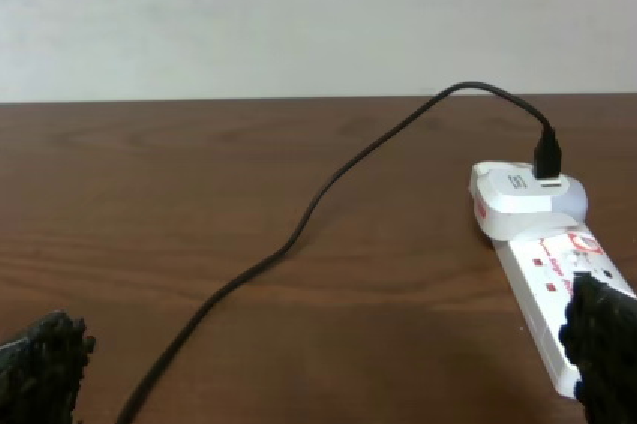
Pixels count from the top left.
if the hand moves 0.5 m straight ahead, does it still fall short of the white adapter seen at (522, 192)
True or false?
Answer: False.
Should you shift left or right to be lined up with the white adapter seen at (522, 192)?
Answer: It's right for the white adapter seen at (522, 192).
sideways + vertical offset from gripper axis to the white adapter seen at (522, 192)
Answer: It's 0.142 m right and 0.079 m down.
